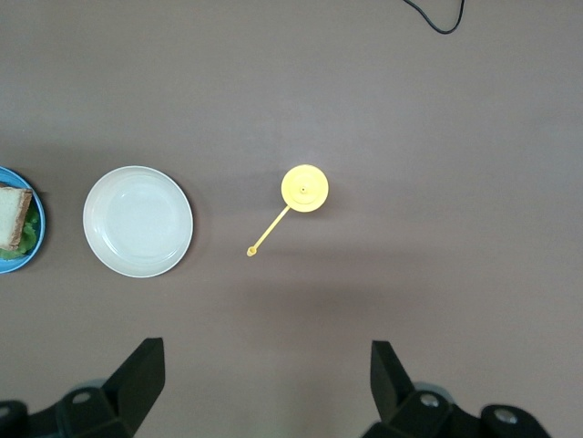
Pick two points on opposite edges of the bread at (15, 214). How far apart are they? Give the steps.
Physical size ~ 10.3 cm
Edge pixels: (15, 188), (15, 248)
Apparent size = 248 - 188 = 60 px
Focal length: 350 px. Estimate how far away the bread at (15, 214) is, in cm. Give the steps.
Depth = focal length * physical size / apparent size = 350 * 10.3 / 60 = 60.1 cm
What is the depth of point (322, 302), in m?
0.644
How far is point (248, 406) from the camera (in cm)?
67.4
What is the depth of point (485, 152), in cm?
60.2
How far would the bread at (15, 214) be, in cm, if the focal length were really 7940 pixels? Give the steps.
Depth = focal length * physical size / apparent size = 7940 * 10.3 / 60 = 1363.0 cm
